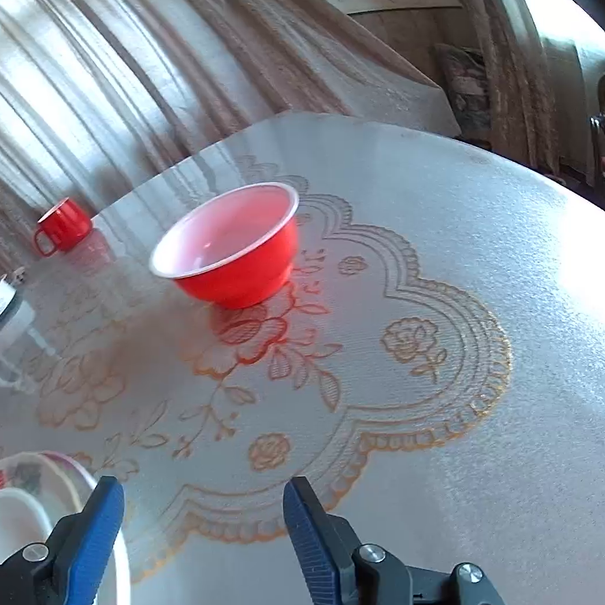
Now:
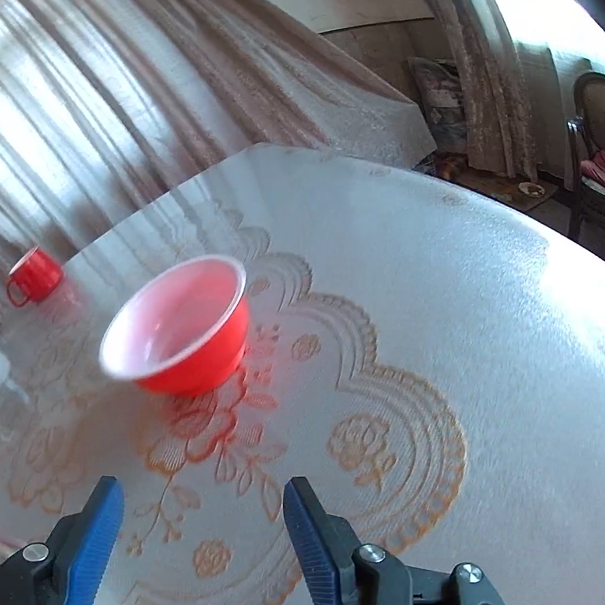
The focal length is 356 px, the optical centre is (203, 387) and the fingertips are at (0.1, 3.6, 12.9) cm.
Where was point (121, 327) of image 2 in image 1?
[170, 242]
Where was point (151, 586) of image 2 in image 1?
[202, 486]
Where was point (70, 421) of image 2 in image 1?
[108, 343]
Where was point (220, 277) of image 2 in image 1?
[271, 198]
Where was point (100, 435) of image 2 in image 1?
[141, 351]
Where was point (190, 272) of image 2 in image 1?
[239, 197]
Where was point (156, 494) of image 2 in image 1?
[206, 396]
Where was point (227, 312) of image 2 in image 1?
[278, 224]
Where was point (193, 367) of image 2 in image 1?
[246, 272]
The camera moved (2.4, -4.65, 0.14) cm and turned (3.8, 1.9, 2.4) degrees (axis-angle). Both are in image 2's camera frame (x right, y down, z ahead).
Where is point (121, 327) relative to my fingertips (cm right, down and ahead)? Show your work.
Same point in image 1: (170, 242)
Lens distortion: too large to triangulate
Estimated depth ≈ 26.3 cm
Right of the camera ≈ -6.2 cm
Down from the camera ≈ -4.6 cm
From the fingertips = (right, down, depth) - fingertips = (-6.2, -4.6, 26.3) - (0.1, 3.6, 12.9) = (-6.3, -8.2, 13.4) cm
Between the fingers? no
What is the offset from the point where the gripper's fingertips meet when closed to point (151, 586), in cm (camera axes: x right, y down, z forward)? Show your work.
Same point in image 1: (202, 486)
Lens distortion: too large to triangulate
Estimated depth ≈ 17.2 cm
Right of the camera ≈ -2.8 cm
Down from the camera ≈ 10.9 cm
From the fingertips = (right, down, depth) - fingertips = (-2.8, 10.9, 17.2) - (0.1, 3.6, 12.9) = (-2.9, 7.3, 4.3) cm
Between the fingers? no
